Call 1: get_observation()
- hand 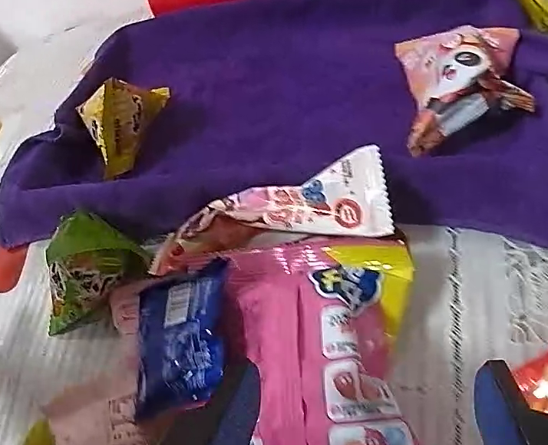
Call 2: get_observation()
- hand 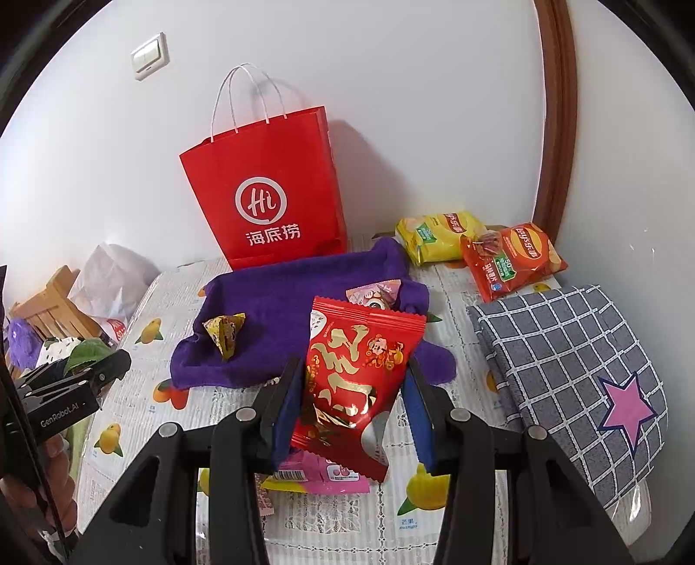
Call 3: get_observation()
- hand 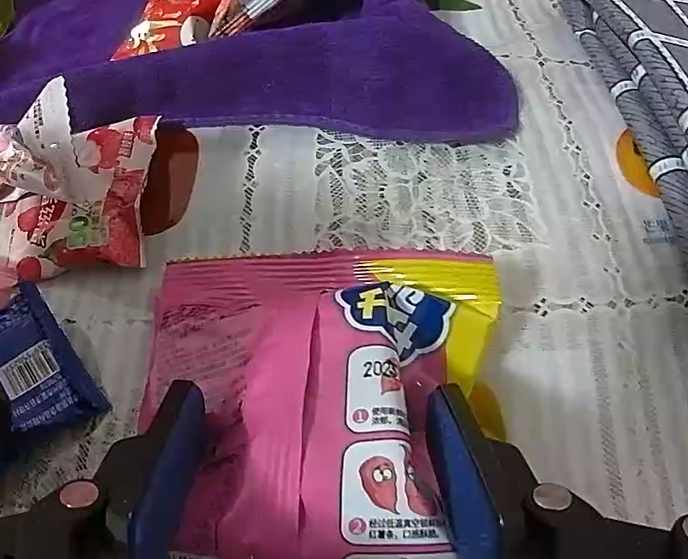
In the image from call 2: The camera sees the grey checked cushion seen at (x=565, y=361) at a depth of 0.253 metres.
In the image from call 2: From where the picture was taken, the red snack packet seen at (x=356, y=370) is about 0.105 metres away.
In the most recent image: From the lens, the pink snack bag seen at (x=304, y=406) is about 0.107 metres away.
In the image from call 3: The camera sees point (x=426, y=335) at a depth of 0.129 metres.
